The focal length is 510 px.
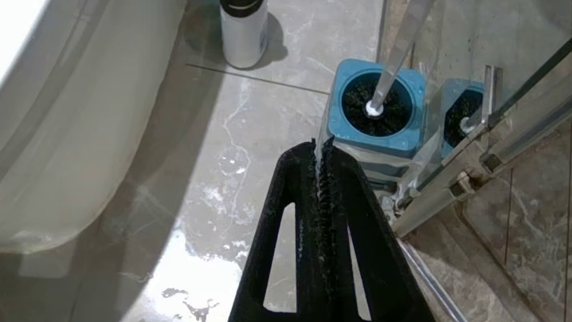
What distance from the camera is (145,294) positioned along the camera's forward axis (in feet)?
1.865

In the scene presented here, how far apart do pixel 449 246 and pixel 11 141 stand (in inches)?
17.87

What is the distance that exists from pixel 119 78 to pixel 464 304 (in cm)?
42.7

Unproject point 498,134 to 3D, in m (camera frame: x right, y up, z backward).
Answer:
(0.139, 0.017, -0.347)

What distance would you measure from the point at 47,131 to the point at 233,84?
0.312m

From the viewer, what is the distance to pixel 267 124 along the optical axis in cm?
65.8

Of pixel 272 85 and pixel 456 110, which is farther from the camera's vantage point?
pixel 272 85

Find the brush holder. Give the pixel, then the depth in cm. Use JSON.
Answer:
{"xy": [374, 107], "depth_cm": 52.3}

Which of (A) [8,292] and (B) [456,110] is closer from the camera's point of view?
(B) [456,110]

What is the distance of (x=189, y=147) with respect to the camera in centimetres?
63.4

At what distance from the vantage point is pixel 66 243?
1.893 feet

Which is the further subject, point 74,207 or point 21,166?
point 74,207

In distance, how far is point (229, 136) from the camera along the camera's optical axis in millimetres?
645

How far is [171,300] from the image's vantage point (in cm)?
56.8

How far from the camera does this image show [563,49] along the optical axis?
28.7 centimetres

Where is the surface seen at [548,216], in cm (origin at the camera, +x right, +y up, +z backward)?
(30.8, -6.6, -61.7)

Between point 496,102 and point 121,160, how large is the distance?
0.410 metres

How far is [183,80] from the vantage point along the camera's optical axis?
666 millimetres
